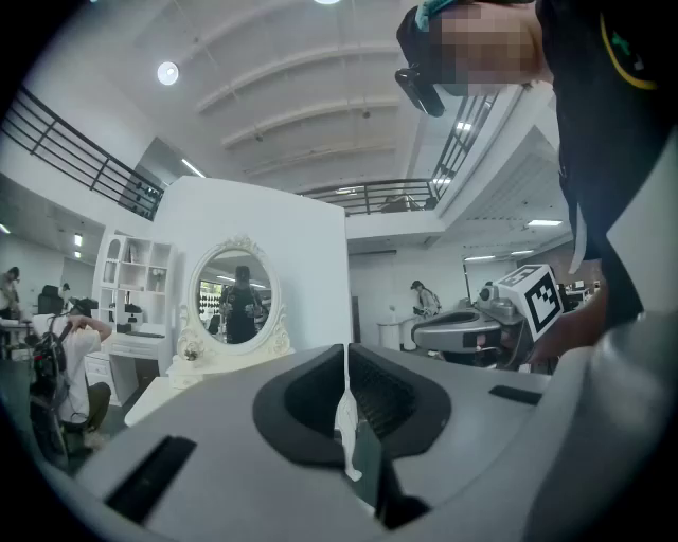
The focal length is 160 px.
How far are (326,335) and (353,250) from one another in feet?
10.461

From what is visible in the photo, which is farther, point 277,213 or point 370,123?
point 370,123

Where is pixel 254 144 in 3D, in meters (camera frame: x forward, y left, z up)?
(3.984, 2.742, 3.988)

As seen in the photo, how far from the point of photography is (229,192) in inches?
66.41

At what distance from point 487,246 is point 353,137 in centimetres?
547.3

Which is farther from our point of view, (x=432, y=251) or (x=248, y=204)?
(x=432, y=251)

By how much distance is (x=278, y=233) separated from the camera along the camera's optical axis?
1511 mm

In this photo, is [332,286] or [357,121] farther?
[357,121]

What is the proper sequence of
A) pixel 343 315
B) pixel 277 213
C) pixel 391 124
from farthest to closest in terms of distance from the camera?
pixel 391 124 > pixel 277 213 > pixel 343 315

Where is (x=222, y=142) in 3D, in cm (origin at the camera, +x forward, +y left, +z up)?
(360.7, 375.5, 405.4)

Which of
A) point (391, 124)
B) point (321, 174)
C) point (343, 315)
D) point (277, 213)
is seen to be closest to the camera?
point (343, 315)

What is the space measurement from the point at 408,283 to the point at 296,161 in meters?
5.300

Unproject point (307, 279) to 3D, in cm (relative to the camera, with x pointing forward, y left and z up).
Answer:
(135.3, 28.2, -9.6)

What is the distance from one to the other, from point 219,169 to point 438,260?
24.012 feet

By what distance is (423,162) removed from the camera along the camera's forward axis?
3.803 m

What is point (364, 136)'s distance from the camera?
155.79 inches

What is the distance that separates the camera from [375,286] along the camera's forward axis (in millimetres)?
4127

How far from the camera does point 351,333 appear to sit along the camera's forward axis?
4.011 ft

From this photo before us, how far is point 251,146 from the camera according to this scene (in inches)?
158.71

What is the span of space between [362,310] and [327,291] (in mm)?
2908

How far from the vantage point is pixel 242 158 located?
435.6cm

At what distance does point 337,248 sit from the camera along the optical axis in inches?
55.90

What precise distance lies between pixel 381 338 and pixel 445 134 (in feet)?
16.866
